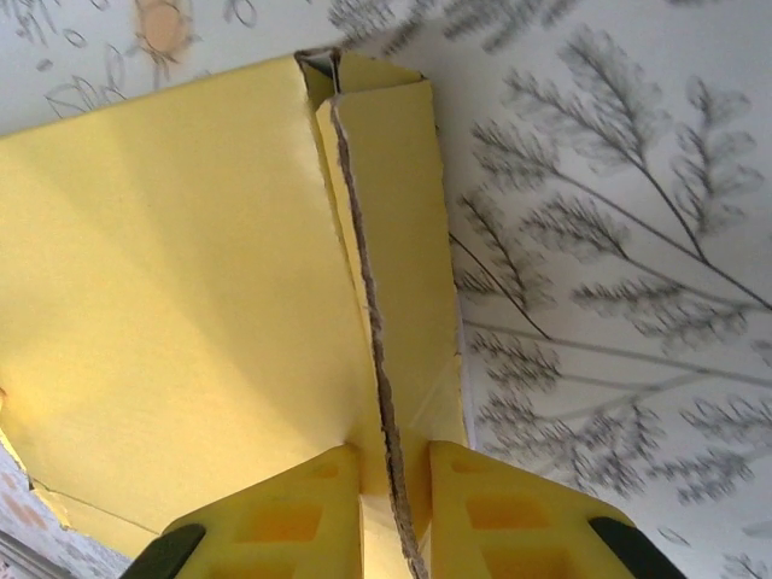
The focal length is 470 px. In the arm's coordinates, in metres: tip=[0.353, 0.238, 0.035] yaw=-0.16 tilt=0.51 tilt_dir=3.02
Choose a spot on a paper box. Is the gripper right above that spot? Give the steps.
Paper box: pixel (229, 298)
Spot straight below the gripper: (395, 468)
Offset right in the image ~ -0.037 m
Offset up in the image ~ 0.029 m
Image right, in the arm's axes = (cos(yaw), sin(yaw)) = (cos(-0.16), sin(-0.16)) = (0.987, -0.159)
Image up, in the arm's axes = (-sin(yaw), cos(yaw)) = (0.159, 0.987)
Move = offset right * image right + offset up * image up = -0.037 * (0.987, -0.159) + 0.029 * (0.159, 0.987) = (-0.032, 0.035) m
New position = tip + move = (0.353, 0.238) + (-0.032, 0.035) = (0.321, 0.273) m
Length of the move = sqrt((-0.032)**2 + 0.035**2) = 0.047 m
Lined up (within 0.02 m)? 0.047 >= 0.02, so no
